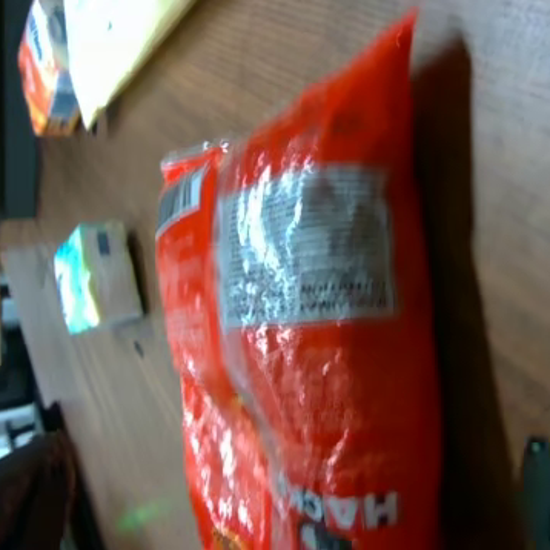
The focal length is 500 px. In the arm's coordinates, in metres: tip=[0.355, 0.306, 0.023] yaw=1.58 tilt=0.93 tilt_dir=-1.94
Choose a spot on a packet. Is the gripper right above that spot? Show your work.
Packet: at (318, 338)
Spot straight below the gripper: (317, 450)
Offset right in the picture ~ -0.003 m
Offset up in the picture ~ 0.022 m
Picture right, in the arm's axes = (cos(yaw), sin(yaw)) = (cos(1.58), sin(1.58)) = (-0.009, 1.000)
Picture up, in the arm's axes = (-sin(yaw), cos(yaw)) = (-1.000, -0.009)
Move = offset right * picture right + offset up * picture up = -0.003 * (-0.009, 1.000) + 0.022 * (-1.000, -0.009) = (-0.022, -0.003) m
New position = tip + move = (0.355, 0.306) + (-0.022, -0.003) = (0.333, 0.303) m
Length of the move = sqrt((-0.022)**2 + (-0.003)**2) = 0.022 m
Lined up (within 0.02 m)? 0.022 >= 0.02, so no
